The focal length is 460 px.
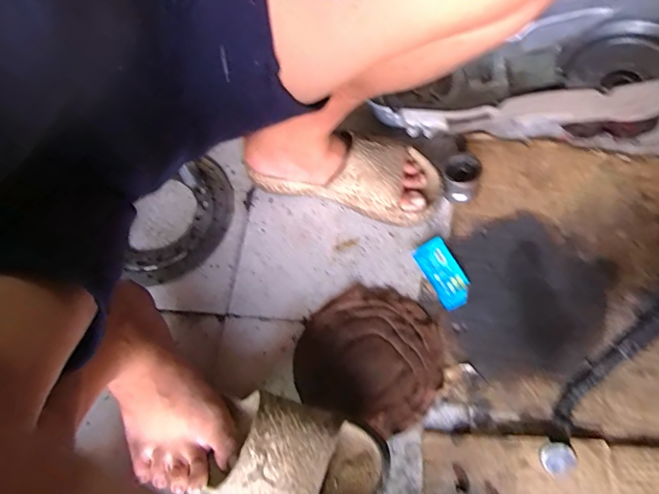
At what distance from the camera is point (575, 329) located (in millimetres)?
528

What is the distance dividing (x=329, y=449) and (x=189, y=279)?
0.953 ft

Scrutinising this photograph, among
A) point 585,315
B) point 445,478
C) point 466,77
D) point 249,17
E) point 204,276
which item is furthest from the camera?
point 466,77

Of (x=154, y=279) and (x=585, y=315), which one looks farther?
(x=154, y=279)

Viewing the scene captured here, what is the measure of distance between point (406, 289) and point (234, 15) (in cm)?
36.8

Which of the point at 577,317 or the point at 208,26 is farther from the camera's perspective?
the point at 577,317

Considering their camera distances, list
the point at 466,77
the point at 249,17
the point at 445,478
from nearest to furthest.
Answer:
the point at 249,17
the point at 445,478
the point at 466,77

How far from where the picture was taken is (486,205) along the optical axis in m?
0.616

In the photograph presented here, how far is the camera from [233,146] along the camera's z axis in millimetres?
740

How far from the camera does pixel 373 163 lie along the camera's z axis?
0.586 m

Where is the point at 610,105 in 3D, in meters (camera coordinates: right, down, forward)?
(0.345, -0.174, 0.557)

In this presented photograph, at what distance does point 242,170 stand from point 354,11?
1.354 feet

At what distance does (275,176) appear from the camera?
627mm

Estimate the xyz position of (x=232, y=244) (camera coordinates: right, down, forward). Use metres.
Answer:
(-0.132, -0.003, 0.636)

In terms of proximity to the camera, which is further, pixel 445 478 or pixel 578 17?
pixel 578 17

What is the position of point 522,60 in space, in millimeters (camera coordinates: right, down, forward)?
(282, -272, 666)

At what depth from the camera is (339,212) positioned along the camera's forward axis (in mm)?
639

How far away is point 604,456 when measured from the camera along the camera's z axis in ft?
1.518

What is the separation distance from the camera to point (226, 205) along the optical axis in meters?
0.664

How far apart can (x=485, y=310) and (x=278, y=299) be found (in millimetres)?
255

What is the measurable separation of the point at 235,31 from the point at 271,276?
0.341 m

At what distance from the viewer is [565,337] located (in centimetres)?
52.5

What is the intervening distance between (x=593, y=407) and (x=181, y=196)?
0.588 metres
